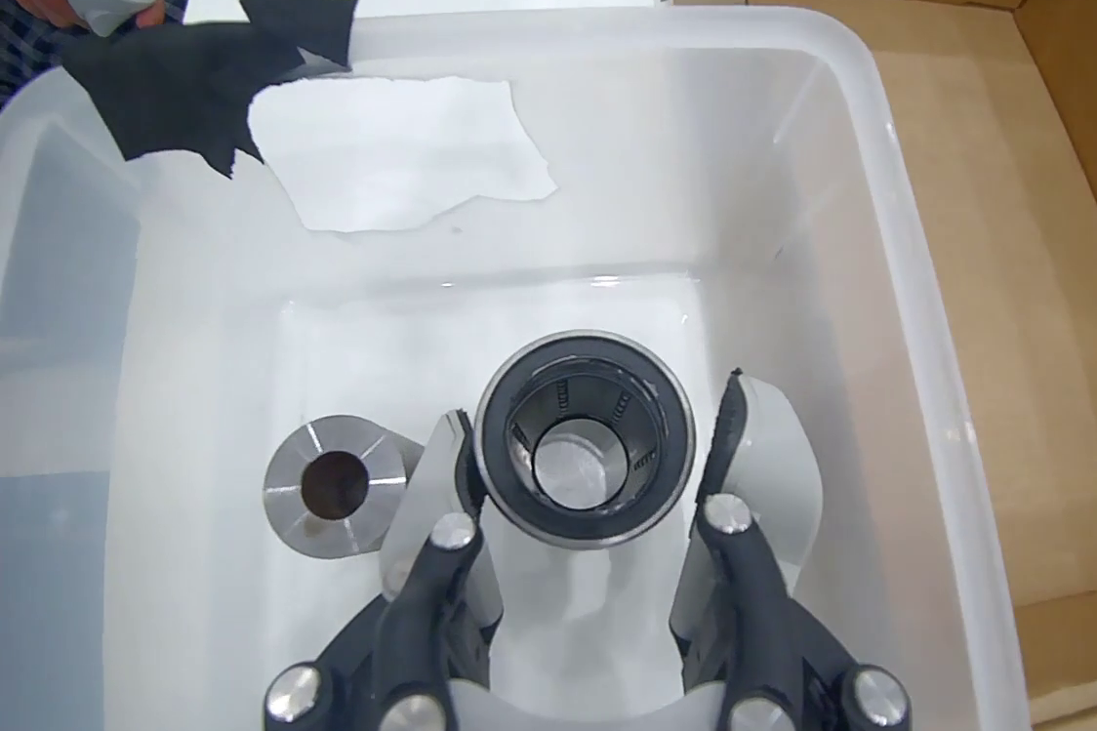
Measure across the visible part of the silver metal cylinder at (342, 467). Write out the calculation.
True size ≈ 3.8 cm
Endpoints: (302, 552), (365, 419)
Apparent size = sqrt((365 - 302)^2 + (552 - 419)^2) = 147 px
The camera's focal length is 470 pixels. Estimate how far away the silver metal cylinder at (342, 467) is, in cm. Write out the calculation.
Depth = focal length * true size / apparent size = 470 * 3.8 / 147 = 12.1 cm
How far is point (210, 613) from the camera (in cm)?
16.1
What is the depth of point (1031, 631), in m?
0.14
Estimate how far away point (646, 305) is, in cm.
19.3
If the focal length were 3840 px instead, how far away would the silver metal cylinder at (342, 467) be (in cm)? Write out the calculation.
Depth = focal length * true size / apparent size = 3840 * 3.8 / 147 = 99.3 cm
